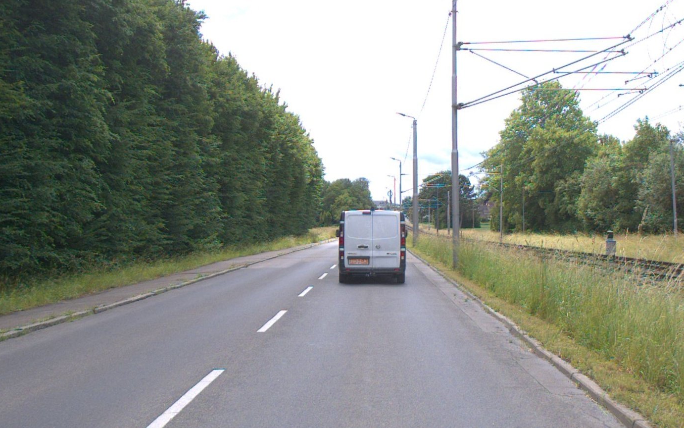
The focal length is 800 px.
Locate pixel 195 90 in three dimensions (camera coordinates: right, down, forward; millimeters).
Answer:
(-7033, -5652, 39135)

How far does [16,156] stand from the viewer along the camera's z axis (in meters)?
20.3

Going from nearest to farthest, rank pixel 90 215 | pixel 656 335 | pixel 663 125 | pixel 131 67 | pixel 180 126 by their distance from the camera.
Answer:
pixel 656 335 → pixel 90 215 → pixel 131 67 → pixel 180 126 → pixel 663 125

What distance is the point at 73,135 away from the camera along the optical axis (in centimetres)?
2428

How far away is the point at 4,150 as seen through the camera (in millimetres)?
19729

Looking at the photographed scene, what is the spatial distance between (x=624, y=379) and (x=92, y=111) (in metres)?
20.0

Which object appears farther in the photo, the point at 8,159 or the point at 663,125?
the point at 663,125

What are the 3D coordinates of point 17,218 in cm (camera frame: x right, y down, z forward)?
(-817, 11, 2072)

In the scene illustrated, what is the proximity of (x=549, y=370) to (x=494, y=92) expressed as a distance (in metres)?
18.3

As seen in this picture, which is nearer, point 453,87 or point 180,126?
point 453,87

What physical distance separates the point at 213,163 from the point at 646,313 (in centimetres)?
3729

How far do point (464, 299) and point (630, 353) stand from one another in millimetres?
8770

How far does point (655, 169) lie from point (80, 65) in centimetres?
4684

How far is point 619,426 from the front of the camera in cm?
616

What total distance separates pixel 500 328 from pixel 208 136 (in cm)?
3323

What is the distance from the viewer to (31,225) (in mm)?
21340

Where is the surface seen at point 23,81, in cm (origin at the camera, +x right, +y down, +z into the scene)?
(-859, -339, 2230)

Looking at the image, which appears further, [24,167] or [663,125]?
[663,125]

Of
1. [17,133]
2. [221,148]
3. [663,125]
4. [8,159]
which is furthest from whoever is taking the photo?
[663,125]

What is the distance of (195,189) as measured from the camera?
127 ft

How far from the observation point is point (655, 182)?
59.5 meters

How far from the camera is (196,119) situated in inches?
1598

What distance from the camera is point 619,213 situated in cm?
7177
